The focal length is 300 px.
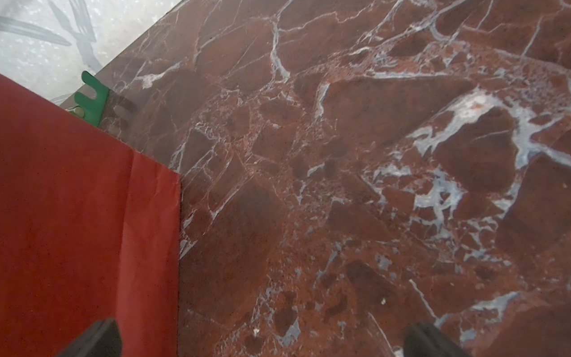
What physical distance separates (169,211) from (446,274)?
8.11 inches

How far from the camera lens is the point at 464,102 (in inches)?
7.70

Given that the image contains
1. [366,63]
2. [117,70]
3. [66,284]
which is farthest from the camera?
[117,70]

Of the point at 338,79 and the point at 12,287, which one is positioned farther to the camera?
the point at 338,79

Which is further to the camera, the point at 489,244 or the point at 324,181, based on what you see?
the point at 324,181

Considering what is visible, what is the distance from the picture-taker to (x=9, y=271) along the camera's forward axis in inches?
5.49

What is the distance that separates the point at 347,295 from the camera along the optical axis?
0.189 m

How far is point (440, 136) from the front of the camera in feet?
0.639

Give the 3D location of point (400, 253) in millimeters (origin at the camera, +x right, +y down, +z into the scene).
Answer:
(66, 40, 185)

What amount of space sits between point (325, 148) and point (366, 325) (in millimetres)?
110

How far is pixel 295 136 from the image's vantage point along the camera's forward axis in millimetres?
242

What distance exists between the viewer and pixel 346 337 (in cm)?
18.3

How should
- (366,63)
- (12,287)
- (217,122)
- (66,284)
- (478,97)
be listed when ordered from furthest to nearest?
1. (217,122)
2. (366,63)
3. (478,97)
4. (66,284)
5. (12,287)

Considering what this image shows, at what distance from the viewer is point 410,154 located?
199 mm

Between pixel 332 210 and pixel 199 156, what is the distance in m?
0.140

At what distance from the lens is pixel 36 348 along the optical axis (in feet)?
0.478

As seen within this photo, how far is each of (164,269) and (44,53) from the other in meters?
0.418

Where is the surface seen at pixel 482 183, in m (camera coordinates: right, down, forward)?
(0.108, 0.002, 0.178)

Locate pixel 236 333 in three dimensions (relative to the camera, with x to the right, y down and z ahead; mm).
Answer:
(-35, 99, 212)

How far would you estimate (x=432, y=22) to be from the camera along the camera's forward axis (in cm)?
22.2

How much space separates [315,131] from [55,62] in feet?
1.515

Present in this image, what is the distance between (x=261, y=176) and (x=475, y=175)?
0.465ft

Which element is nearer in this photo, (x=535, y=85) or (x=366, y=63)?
(x=535, y=85)
